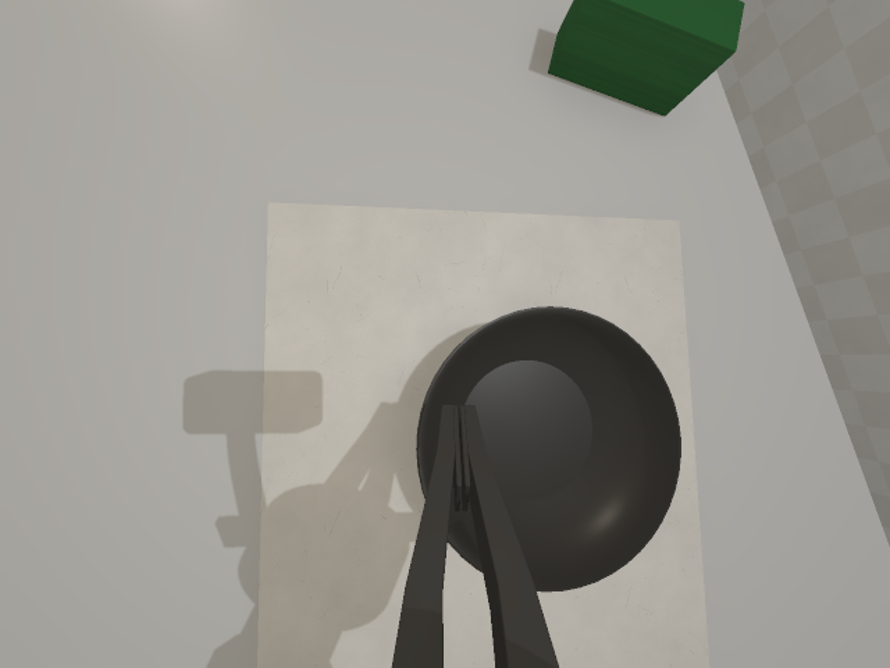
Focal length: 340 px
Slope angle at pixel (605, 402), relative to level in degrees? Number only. 32
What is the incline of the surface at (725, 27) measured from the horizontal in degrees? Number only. 0
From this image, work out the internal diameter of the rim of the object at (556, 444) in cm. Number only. 15
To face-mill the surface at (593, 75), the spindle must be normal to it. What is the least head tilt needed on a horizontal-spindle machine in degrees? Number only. 0
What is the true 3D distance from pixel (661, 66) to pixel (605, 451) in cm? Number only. 27
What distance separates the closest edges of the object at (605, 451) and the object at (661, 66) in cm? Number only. 18
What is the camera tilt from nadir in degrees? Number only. 9
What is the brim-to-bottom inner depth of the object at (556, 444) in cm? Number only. 4
